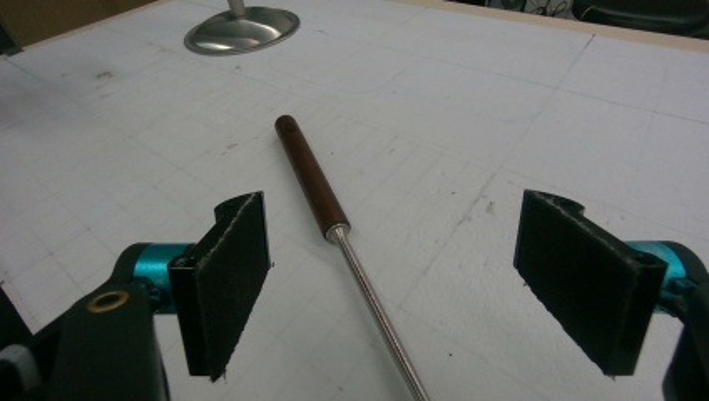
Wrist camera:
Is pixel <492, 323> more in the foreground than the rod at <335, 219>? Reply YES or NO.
YES
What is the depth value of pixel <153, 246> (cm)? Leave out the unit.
7.7
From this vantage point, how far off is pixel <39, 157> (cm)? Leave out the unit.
30.1
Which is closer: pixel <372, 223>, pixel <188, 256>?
pixel <188, 256>
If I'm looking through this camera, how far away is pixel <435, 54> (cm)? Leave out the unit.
37.6
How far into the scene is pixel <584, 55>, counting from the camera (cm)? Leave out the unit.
35.1
